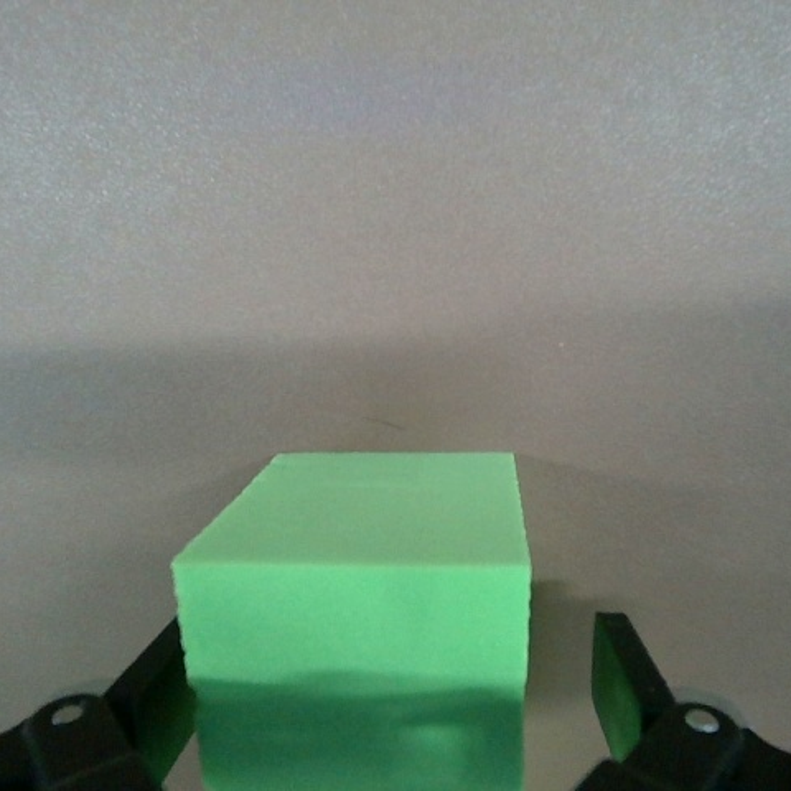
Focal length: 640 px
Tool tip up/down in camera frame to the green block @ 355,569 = up
